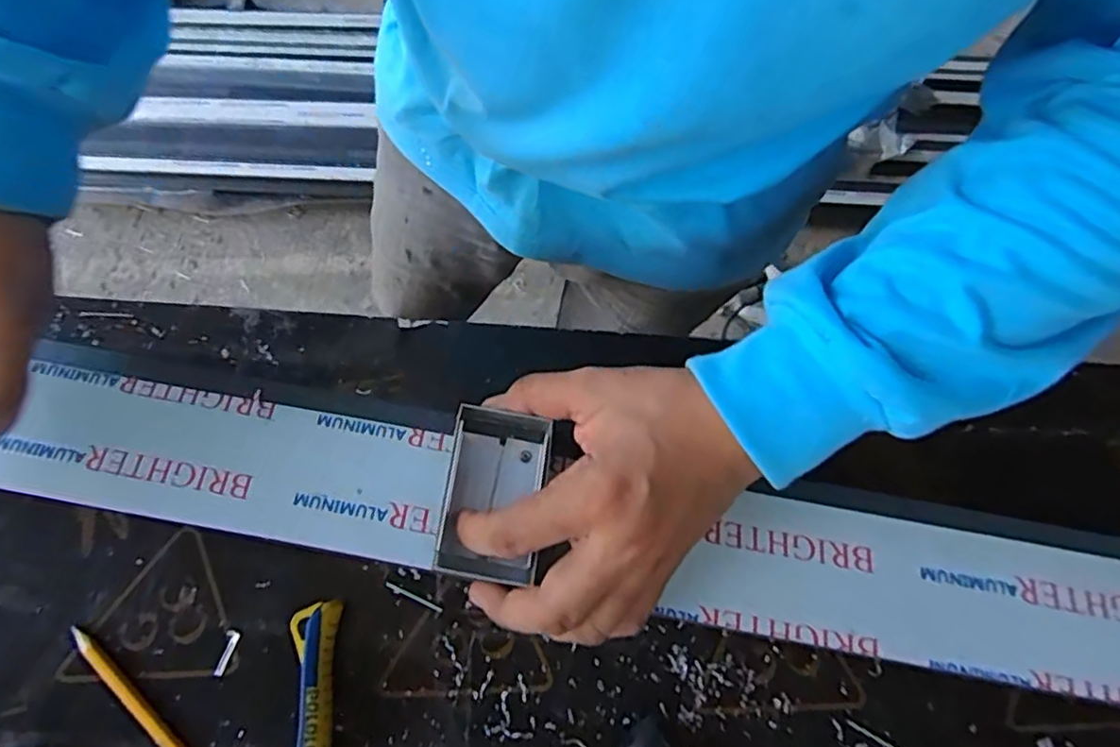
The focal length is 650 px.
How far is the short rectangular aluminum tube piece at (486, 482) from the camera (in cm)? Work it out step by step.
Opposite edges: (510, 412), (483, 582)
Physical size ≈ 8.2 cm
Size in the image = √((510 − 483)² + (582 − 412)²) = 172 px
Distance from the camera = focal length × physical size ÷ size in the image = 650 × 8.2 ÷ 172 = 31.0 cm
